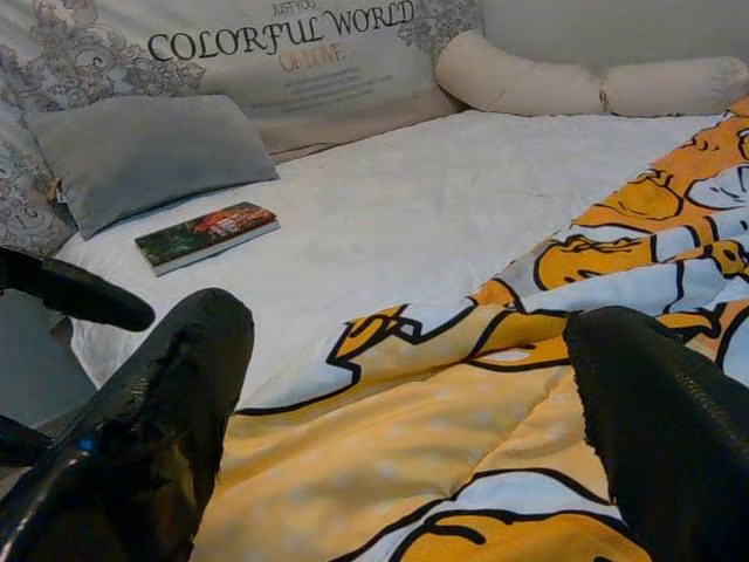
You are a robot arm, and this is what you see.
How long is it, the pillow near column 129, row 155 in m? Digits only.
0.365
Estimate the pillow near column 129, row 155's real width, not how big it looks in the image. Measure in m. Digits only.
0.215
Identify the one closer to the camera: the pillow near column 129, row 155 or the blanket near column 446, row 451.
blanket
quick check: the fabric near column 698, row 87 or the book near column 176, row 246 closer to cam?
book
